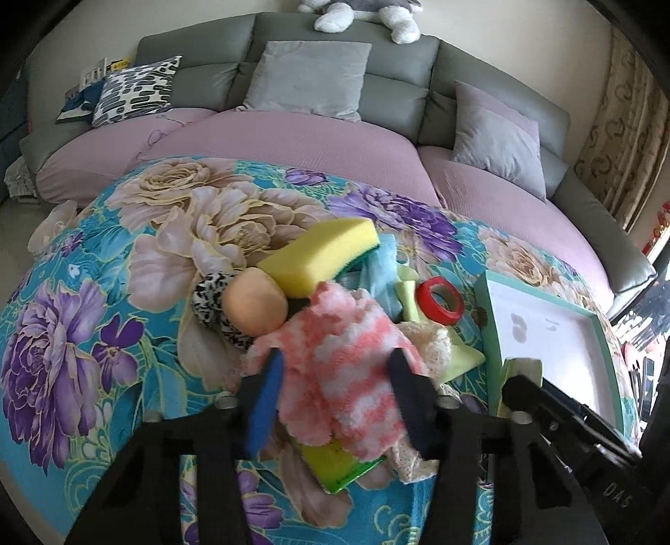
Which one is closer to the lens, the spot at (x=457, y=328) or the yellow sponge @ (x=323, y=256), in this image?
The yellow sponge @ (x=323, y=256).

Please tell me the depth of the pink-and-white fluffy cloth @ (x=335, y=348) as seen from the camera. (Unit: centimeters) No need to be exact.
About 11 cm.

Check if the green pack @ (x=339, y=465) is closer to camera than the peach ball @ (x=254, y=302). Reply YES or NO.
YES.

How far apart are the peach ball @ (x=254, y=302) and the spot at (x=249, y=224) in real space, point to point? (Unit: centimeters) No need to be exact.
About 15 cm.

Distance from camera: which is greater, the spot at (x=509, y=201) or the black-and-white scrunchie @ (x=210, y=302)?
The spot at (x=509, y=201).

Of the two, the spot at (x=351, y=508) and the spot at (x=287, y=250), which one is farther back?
The spot at (x=287, y=250).

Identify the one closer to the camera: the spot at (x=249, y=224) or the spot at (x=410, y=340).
The spot at (x=410, y=340).

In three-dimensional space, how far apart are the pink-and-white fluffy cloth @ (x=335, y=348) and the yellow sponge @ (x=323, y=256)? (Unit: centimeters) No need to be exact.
About 9 cm.

